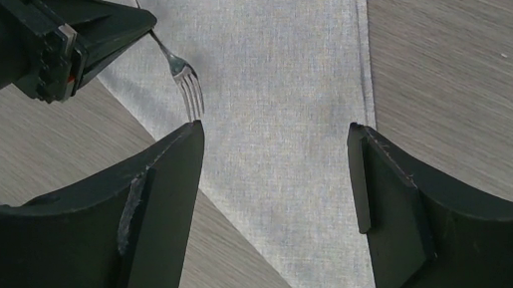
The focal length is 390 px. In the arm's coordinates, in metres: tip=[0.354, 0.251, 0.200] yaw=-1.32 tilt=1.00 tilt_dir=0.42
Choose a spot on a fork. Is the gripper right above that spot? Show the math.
Fork: pixel (185, 78)
Where the gripper would land: (336, 133)
Gap right in the image: about -0.125 m
Gap up in the image: about 0.047 m
Image right, in the arm's axes = (cos(yaw), sin(yaw)) = (cos(-1.32), sin(-1.32)) = (0.248, -0.969)
Image up, in the arm's axes = (-sin(yaw), cos(yaw)) = (0.969, 0.248)
Move = gap right * image right + gap up * image up = -0.125 * (0.248, -0.969) + 0.047 * (0.969, 0.248) = (0.015, 0.133) m
Goal = tip + move = (0.354, 0.251) + (0.015, 0.133) = (0.369, 0.384) m
Distance to move = sqrt(0.015^2 + 0.133^2) = 0.134 m
Lined up (within 0.02 m)? 0.134 >= 0.02, so no
